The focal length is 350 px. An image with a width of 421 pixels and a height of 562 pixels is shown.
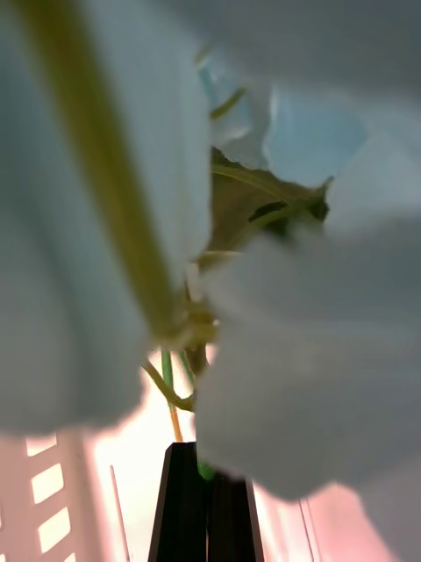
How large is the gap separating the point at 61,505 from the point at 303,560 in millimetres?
134

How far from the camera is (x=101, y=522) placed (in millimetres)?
208

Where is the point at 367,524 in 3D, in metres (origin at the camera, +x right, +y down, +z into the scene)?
(0.076, 0.116, 0.163)

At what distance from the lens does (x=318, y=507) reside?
170 millimetres

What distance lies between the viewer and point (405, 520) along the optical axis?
0.516 ft

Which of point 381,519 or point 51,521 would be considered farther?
point 51,521

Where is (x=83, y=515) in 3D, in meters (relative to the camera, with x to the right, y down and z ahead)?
(-0.076, 0.142, 0.206)

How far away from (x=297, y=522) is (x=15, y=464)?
0.488 ft

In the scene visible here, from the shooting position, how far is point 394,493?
160mm

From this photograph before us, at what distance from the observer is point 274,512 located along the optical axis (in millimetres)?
177

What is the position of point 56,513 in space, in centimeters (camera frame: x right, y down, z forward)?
(-8.6, 13.1, 19.2)

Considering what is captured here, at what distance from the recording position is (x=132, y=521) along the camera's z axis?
203mm

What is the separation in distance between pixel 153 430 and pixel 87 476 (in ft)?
0.18

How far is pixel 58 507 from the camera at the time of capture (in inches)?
7.60

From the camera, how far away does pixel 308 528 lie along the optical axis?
6.74 inches

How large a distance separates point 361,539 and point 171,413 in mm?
112

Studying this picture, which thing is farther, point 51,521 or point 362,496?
point 51,521

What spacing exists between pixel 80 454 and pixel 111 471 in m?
0.02

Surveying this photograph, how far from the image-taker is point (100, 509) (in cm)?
20.9

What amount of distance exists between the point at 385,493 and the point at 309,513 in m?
0.04
